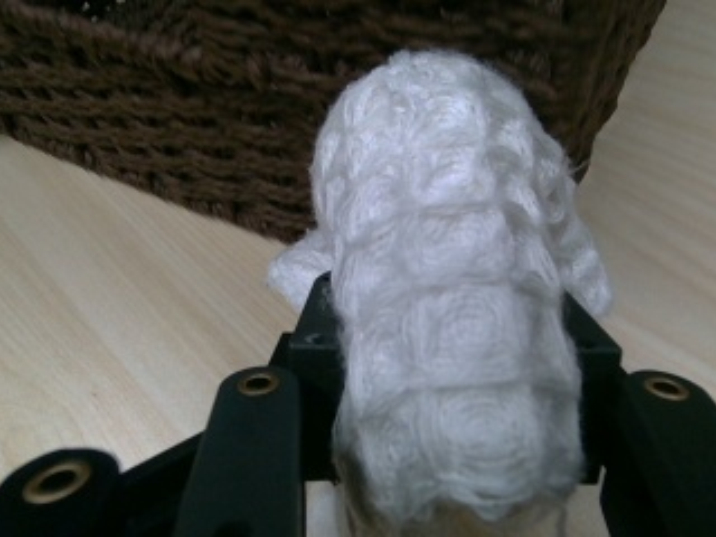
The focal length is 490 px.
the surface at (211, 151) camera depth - 0.154 m
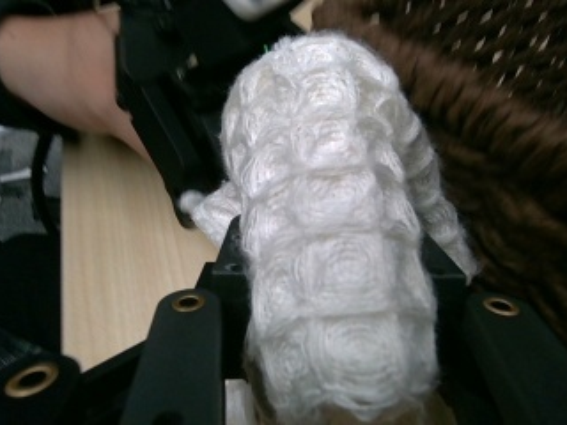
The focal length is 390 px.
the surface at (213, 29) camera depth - 0.124 m
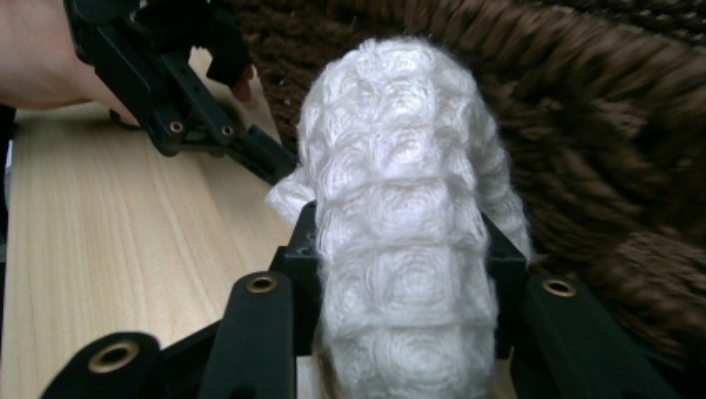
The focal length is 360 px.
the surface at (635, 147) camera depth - 0.062 m
